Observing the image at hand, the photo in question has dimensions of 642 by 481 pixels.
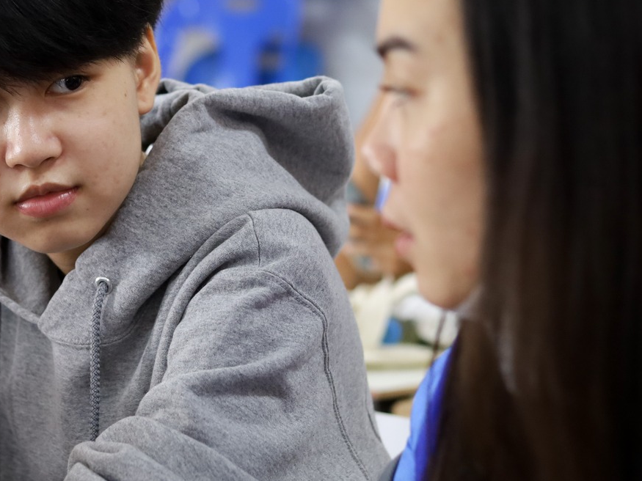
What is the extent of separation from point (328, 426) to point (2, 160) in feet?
0.96

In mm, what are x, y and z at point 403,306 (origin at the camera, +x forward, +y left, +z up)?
(2522, -137, -111)

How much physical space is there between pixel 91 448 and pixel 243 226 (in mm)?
208

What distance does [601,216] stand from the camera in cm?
61

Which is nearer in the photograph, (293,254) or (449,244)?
(449,244)

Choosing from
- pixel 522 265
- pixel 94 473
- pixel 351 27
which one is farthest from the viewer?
pixel 351 27

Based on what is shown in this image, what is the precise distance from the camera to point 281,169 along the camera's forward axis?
45.0 inches

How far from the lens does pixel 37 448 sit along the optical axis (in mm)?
1175

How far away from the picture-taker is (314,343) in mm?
1023

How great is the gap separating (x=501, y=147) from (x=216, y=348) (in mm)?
386

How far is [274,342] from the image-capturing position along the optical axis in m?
1.00

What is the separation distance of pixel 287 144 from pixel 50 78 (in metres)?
0.22

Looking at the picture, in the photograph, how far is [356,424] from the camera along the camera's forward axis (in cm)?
109

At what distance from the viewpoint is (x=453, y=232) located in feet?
2.24

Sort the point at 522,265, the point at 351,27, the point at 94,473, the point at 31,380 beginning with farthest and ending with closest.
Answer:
1. the point at 351,27
2. the point at 31,380
3. the point at 94,473
4. the point at 522,265

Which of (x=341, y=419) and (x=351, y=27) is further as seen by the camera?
(x=351, y=27)

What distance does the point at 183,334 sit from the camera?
100 centimetres

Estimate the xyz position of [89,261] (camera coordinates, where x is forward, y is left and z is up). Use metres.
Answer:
(1.09, 0.17, -0.02)

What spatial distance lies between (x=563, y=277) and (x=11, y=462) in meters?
0.70

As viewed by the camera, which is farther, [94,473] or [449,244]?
[94,473]

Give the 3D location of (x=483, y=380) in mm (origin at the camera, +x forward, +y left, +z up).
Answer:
(712, -75, -65)

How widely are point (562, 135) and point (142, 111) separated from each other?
0.58 meters

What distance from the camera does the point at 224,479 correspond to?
3.02 ft
